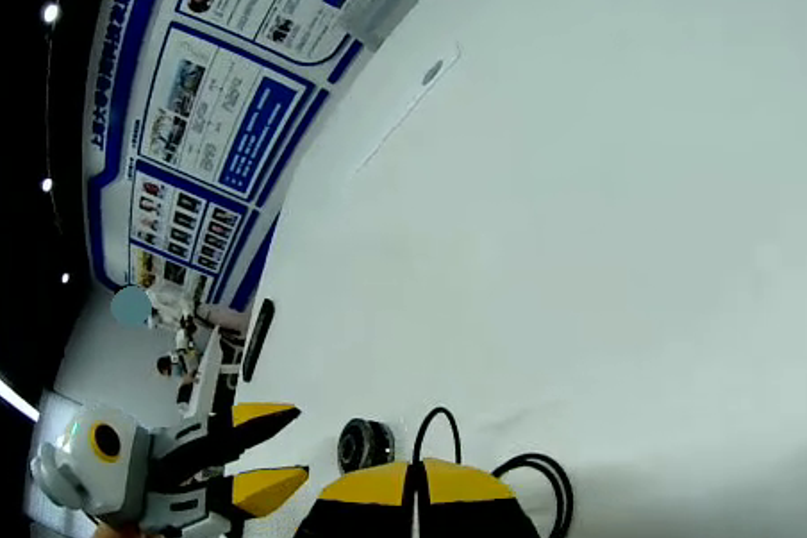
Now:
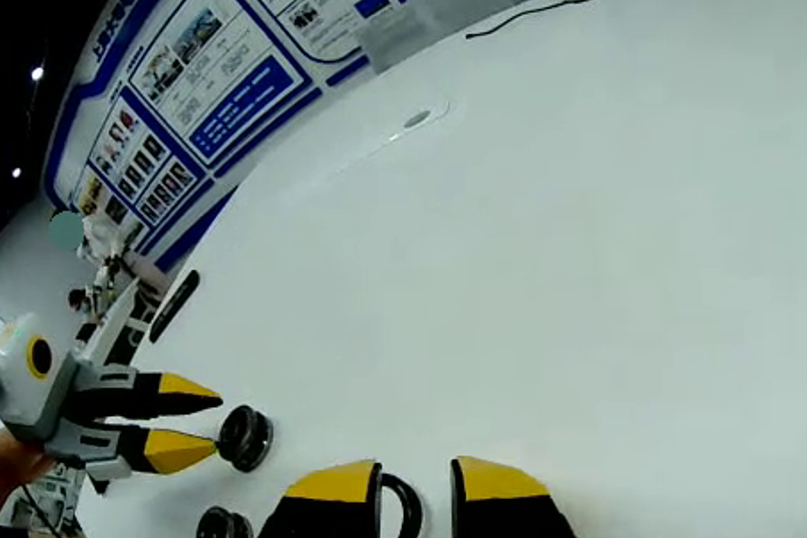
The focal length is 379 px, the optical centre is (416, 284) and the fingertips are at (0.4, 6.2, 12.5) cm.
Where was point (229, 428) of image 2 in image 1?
[346, 446]
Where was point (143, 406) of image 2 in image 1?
[224, 451]
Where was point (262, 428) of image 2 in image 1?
[380, 436]
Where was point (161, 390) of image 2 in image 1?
[235, 423]
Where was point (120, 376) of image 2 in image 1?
[194, 427]
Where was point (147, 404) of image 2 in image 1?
[227, 447]
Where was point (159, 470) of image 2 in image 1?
[257, 514]
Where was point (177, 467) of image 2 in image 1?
[275, 505]
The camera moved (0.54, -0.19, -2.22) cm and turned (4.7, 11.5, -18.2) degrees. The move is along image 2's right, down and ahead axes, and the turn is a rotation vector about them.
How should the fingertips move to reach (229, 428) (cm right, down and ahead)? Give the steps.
Match in image 1: (346, 446)
Lens distortion: too large to triangulate
Estimated depth ≈ 22.3 cm
Right of the camera ≈ -12.8 cm
Down from the camera ≈ 9.8 cm
From the fingertips = (right, down, depth) - fingertips = (-12.8, 9.8, 22.3) - (0.4, 6.2, 12.5) = (-13.2, 3.6, 9.8) cm
Between the fingers? no
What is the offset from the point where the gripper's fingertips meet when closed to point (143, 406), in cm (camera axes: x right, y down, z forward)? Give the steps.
Match in image 1: (224, 451)
Lens distortion: too large to triangulate
Estimated depth ≈ 20.3 cm
Right of the camera ≈ -18.9 cm
Down from the camera ≈ 8.4 cm
From the fingertips = (right, down, depth) - fingertips = (-18.9, 8.4, 20.3) - (0.4, 6.2, 12.5) = (-19.3, 2.2, 7.8) cm
Between the fingers? no
